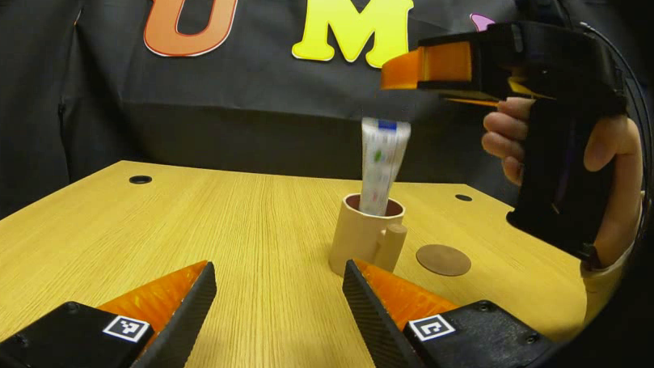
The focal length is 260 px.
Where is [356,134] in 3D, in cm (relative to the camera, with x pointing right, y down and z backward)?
(7.6, -13.9, -63.8)

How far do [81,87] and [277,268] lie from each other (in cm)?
72.6

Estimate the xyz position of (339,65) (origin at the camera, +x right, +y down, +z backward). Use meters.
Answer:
(0.042, -0.327, -0.578)

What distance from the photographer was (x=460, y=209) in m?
0.542

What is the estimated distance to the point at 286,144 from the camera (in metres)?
0.611

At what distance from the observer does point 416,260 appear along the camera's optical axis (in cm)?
32.9

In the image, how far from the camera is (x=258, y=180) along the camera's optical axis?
22.41 inches

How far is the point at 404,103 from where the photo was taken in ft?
2.091

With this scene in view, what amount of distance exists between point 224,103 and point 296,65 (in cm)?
20.2

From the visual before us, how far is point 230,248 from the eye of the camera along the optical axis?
294 millimetres

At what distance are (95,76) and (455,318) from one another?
82.3cm

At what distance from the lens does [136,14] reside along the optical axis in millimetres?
402

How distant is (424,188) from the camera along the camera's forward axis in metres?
0.674

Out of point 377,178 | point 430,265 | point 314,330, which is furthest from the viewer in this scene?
point 430,265

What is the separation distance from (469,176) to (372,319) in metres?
0.804

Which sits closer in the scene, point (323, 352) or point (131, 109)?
point (323, 352)

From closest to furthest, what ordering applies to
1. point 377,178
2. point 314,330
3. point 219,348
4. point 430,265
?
point 219,348 < point 314,330 < point 377,178 < point 430,265

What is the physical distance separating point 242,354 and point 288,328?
50 mm

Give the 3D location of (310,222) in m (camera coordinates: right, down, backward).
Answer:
(-0.024, 0.070, -0.406)

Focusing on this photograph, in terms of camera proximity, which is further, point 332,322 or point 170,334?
point 332,322

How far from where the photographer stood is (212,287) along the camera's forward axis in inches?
5.04

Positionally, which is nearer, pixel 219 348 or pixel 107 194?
pixel 219 348

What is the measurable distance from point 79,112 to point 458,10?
1.189 metres
